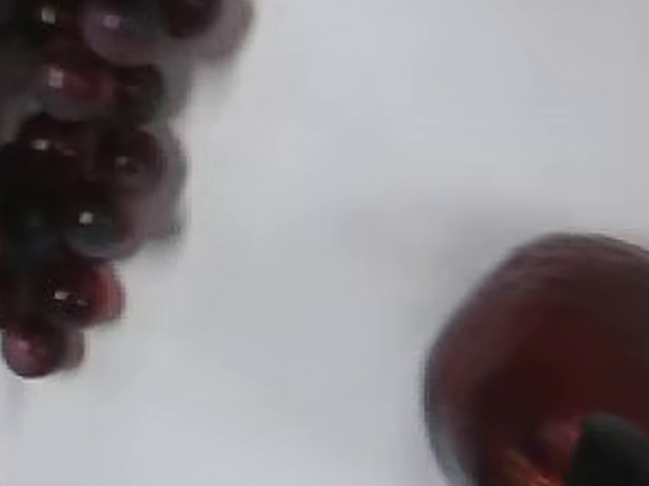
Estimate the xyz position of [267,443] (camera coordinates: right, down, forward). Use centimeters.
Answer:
(-1.5, 5.2, 28.0)

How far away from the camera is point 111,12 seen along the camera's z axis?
0.227m

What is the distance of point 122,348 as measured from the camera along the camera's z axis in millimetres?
284

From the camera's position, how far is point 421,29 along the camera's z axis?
0.838ft

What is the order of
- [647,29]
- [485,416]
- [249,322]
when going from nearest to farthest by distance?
[485,416] < [647,29] < [249,322]

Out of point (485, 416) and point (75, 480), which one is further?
point (75, 480)

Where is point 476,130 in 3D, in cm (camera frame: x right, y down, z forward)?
(3.6, -2.6, 25.6)

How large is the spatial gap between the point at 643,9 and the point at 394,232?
0.245ft

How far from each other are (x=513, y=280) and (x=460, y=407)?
32 mm

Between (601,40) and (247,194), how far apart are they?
0.091 meters

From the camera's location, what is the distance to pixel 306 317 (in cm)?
27.2

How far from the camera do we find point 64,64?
9.18 inches

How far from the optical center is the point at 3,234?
25.4 cm

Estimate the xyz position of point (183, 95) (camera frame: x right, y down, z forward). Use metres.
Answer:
(-0.035, -0.037, 0.270)

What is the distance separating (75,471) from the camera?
29.4 centimetres

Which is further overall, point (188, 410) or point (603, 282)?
point (188, 410)

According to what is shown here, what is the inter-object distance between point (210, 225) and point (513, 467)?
10.7 centimetres

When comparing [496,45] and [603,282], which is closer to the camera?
[603,282]

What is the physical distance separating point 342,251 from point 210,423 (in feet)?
0.194

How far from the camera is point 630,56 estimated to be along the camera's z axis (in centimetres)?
24.6

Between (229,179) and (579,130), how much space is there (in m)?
0.085

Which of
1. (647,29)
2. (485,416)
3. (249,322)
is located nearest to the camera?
(485,416)

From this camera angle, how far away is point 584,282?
0.722 ft
